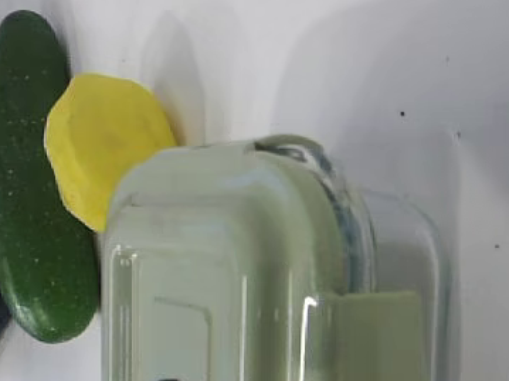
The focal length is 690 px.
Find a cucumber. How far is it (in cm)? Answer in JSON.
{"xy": [43, 251], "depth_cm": 33.0}
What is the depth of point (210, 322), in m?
0.160
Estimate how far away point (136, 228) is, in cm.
18.6
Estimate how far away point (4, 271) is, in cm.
33.2
